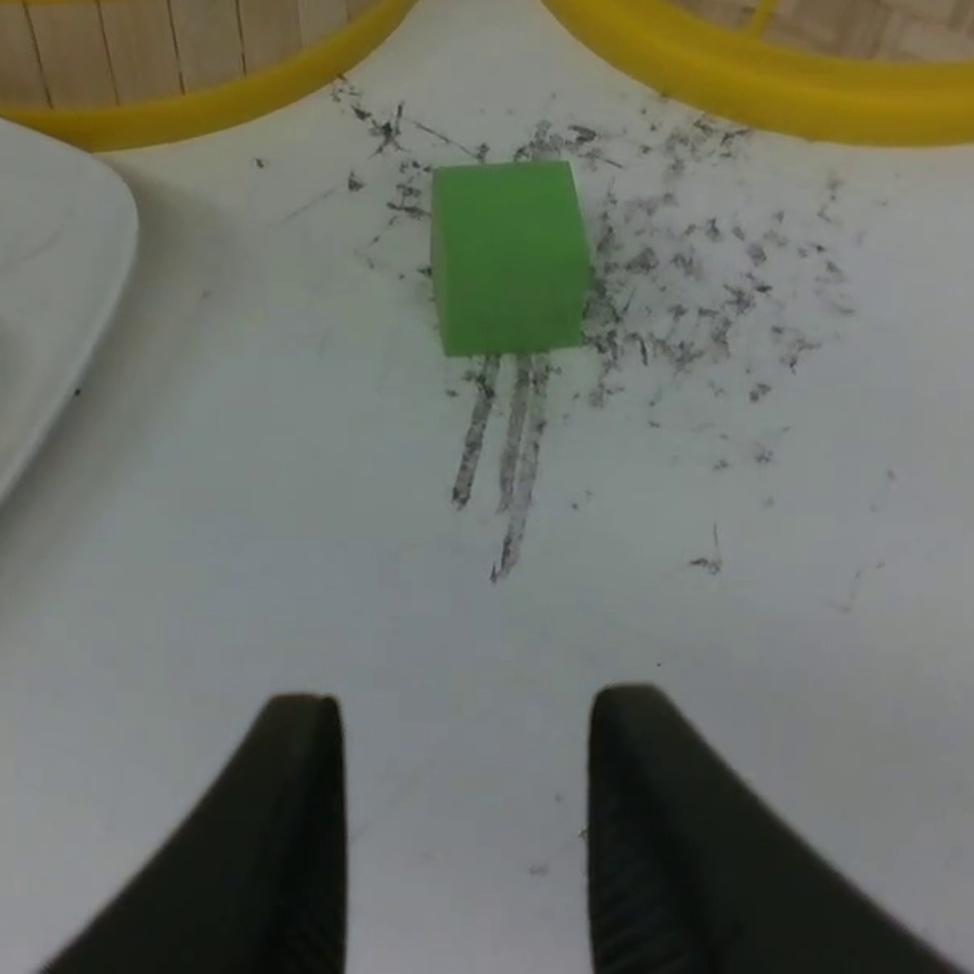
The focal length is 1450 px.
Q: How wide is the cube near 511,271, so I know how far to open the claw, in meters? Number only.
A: 0.037
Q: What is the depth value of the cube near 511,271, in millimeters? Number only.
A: 344
